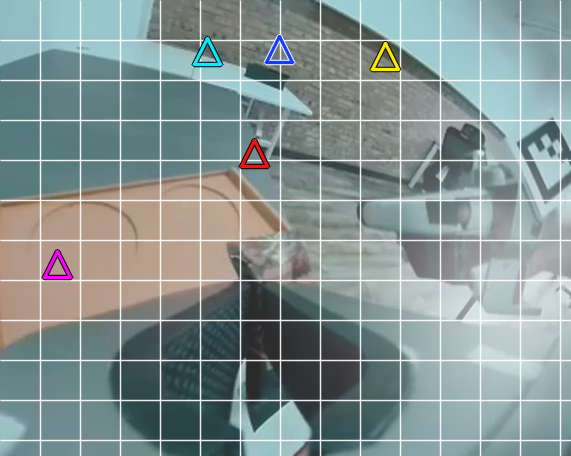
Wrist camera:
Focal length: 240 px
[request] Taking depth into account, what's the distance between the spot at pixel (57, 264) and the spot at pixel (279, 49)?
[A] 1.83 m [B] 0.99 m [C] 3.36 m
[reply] A
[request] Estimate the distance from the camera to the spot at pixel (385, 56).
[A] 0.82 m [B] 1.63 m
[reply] B
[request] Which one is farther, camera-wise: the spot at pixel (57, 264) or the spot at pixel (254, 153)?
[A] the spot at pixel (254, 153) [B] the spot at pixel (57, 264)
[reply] A
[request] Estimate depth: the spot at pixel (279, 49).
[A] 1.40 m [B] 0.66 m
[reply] A
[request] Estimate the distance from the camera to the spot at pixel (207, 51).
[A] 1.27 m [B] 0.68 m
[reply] A
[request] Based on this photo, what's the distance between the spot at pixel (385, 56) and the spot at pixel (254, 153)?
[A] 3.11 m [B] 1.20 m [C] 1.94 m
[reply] C
